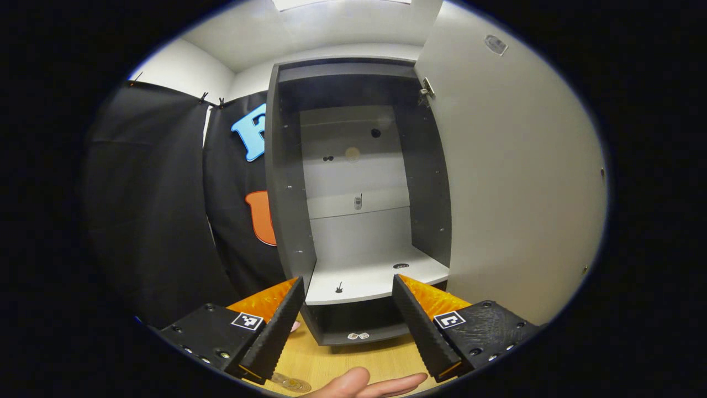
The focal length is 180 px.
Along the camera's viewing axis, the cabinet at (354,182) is 56.5 cm out.
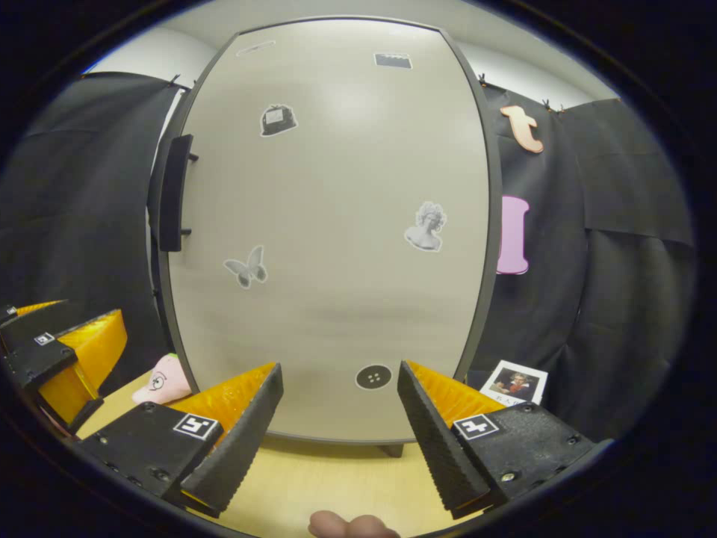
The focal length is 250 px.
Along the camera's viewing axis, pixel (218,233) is 21.0 cm out.
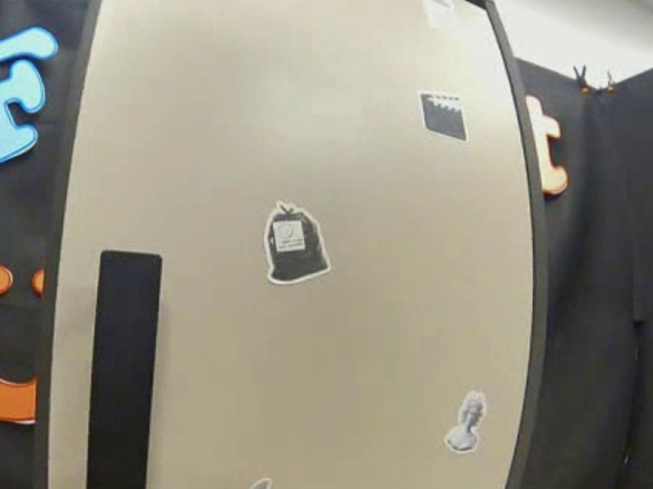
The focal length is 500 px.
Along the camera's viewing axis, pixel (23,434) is 62.0 cm out.
